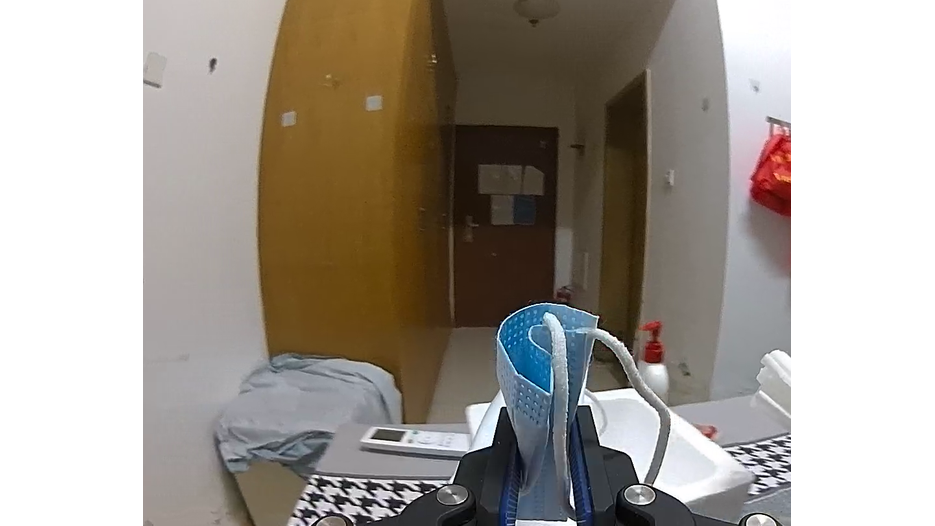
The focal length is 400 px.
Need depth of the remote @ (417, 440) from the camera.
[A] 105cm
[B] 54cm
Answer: B
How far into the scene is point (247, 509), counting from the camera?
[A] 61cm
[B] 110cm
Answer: B
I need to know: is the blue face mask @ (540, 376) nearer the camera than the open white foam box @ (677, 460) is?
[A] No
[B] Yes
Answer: B
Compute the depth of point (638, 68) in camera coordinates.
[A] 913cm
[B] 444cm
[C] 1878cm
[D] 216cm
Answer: D
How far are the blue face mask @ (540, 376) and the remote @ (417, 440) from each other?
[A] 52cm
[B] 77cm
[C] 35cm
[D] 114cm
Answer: A
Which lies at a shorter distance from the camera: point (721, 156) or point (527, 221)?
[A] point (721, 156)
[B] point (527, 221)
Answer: A
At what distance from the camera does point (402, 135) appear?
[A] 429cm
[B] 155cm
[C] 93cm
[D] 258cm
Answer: B
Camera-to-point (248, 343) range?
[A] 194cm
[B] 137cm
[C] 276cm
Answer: B
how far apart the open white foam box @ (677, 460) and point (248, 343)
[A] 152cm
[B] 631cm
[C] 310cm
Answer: A
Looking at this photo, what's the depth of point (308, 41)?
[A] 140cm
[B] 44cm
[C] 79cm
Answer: A
